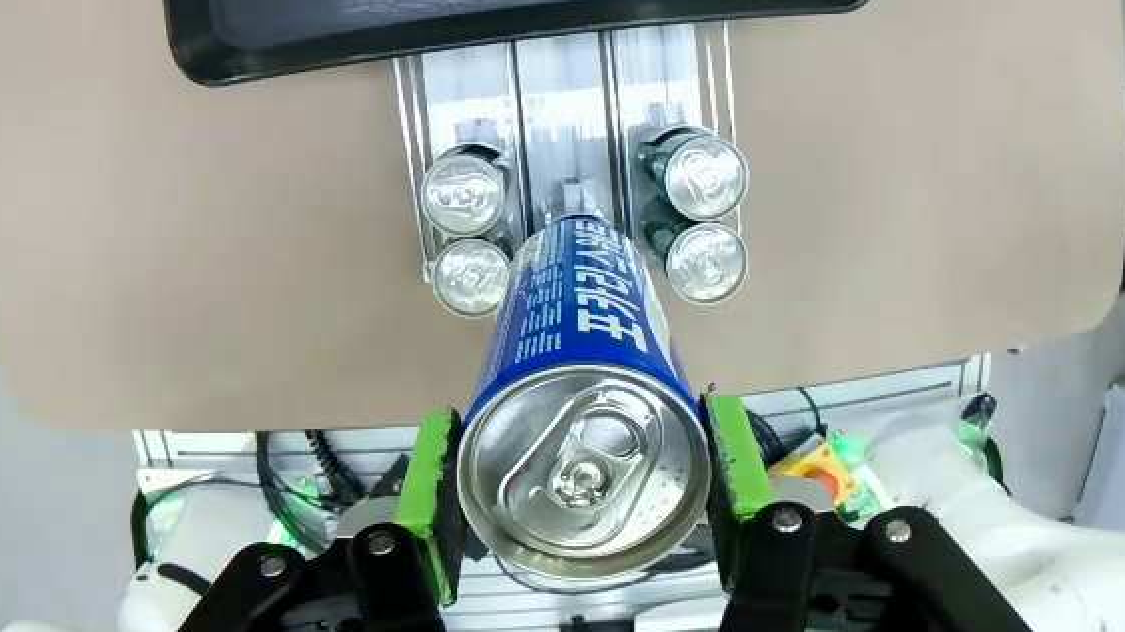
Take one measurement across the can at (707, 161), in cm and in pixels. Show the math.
True size ≈ 5.0 cm
Edges: (665, 193), (730, 144)
Size in pixels = √((730 − 665)² + (193 − 144)²) = 81 px
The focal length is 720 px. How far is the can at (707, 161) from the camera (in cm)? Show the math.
Distance = focal length × true size / size in pixels = 720 × 5.0 / 81 = 44.4 cm
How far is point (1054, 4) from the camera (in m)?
0.525
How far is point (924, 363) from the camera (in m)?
0.605
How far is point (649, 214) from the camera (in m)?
0.534
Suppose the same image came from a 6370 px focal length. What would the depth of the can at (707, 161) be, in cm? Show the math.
Distance = focal length × true size / size in pixels = 6370 × 5.0 / 81 = 393.2 cm
